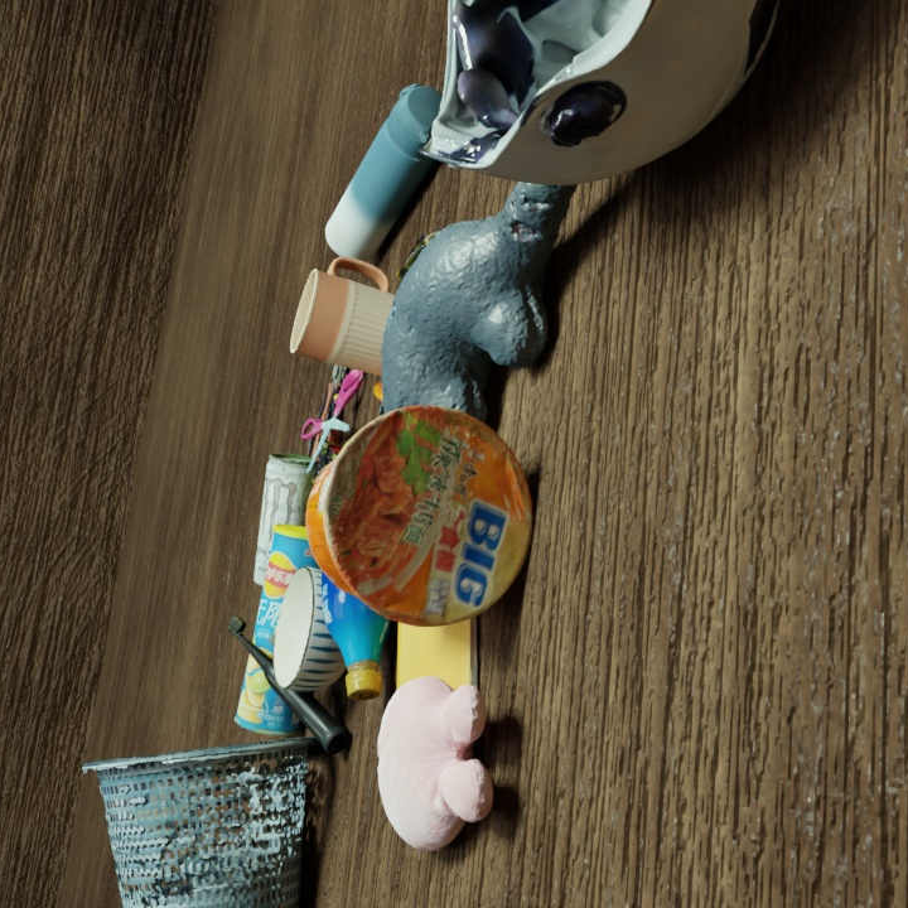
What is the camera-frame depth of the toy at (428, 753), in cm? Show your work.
Edges: (421, 676), (438, 850)
Real span parallel to the image plane ~ 12.2 cm
Span in the image = sqrt((438 - 421)**2 + (850 - 676)**2) = 175 px
Focal length ~ 1160 px
Distance from the camera = focal length * real span / span in the image = 1160 * 12.2 / 175 = 80.9 cm
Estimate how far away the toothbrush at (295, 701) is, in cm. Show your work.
Edges: (231, 617), (344, 750)
Real span parallel to the image plane ~ 17.0 cm
Span in the image = sqrt((344 - 231)**2 + (750 - 617)**2) = 175 px
Distance from the camera = focal length * real span / span in the image = 1160 * 17.0 / 175 = 112.7 cm
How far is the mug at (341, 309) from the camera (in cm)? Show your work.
Edges: (358, 259), (332, 365)
Real span parallel to the image plane ~ 10.5 cm
Span in the image = sqrt((358 - 332)**2 + (365 - 259)**2) = 109 px
Distance from the camera = focal length * real span / span in the image = 1160 * 10.5 / 109 = 111.7 cm
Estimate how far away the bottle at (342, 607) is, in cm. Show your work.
Edges: (315, 481), (379, 695)
Real span parallel to the image plane ~ 19.9 cm
Span in the image = sqrt((379 - 315)**2 + (695 - 481)**2) = 223 px
Distance from the camera = focal length * real span / span in the image = 1160 * 19.9 / 223 = 103.5 cm
